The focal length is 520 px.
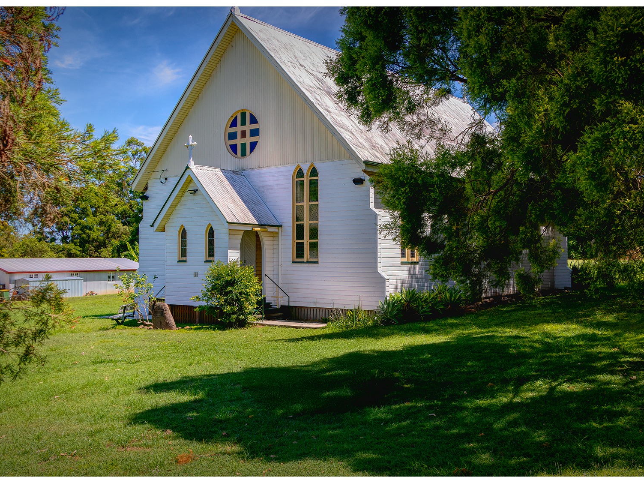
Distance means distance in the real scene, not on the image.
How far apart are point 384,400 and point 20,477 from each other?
4.54 metres

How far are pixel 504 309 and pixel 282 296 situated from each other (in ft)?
25.5

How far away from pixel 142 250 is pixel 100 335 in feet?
20.0

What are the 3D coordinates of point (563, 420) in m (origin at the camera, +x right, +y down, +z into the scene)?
(3.05, 2.26, 6.40)

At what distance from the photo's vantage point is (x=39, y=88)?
5983 mm

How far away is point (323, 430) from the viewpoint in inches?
255

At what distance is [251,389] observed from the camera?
27.9 feet

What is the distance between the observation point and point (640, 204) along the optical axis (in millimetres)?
6366

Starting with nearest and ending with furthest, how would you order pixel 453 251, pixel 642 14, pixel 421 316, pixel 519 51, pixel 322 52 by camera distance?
pixel 642 14
pixel 519 51
pixel 453 251
pixel 421 316
pixel 322 52

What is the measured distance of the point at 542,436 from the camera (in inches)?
233

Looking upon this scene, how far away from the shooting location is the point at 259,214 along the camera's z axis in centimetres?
1755

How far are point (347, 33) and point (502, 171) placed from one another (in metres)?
3.57

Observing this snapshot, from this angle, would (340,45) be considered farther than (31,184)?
Yes

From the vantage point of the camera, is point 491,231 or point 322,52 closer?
point 491,231

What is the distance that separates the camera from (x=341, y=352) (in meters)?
11.4

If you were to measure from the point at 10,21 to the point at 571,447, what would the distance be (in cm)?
756

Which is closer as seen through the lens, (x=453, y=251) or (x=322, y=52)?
(x=453, y=251)

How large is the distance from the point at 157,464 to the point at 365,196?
11316mm

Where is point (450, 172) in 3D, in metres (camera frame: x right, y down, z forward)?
(2.14, -1.15, 8.54)

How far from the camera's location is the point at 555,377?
8.36m

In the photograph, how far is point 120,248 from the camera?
4775cm

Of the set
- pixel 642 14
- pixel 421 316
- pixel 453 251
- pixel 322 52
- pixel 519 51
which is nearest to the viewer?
pixel 642 14

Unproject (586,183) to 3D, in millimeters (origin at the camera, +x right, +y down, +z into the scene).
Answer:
(2996, -661, 5746)
